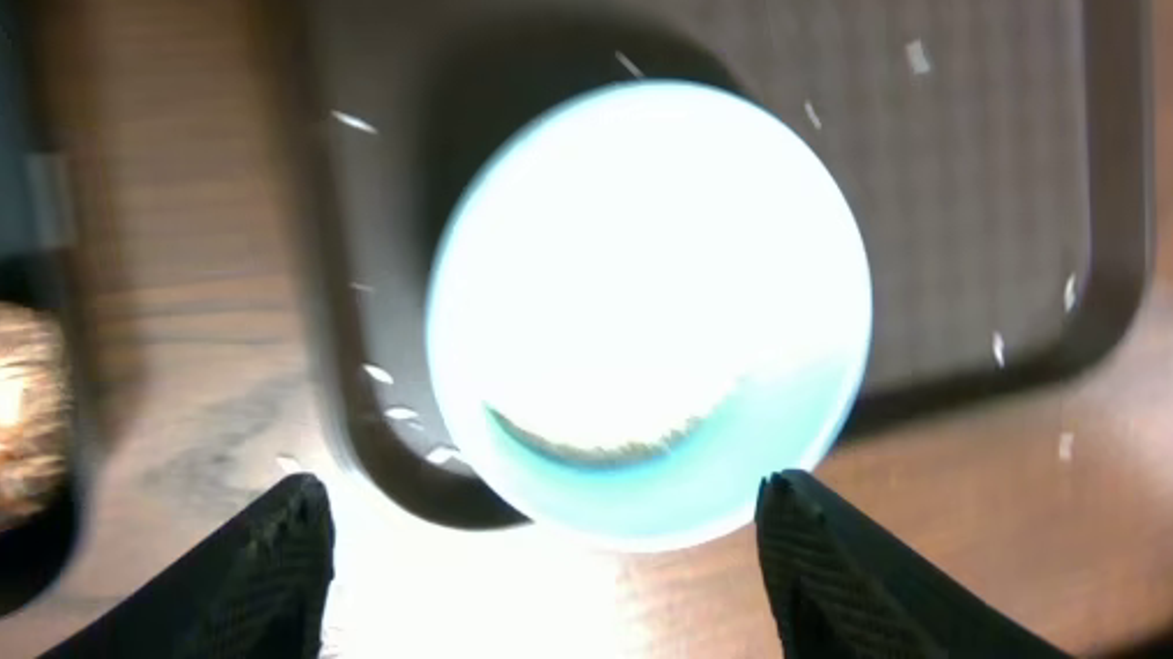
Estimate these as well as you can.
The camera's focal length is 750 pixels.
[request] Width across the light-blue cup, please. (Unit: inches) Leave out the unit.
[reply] 4.7
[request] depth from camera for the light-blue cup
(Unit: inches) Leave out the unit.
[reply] 8.6
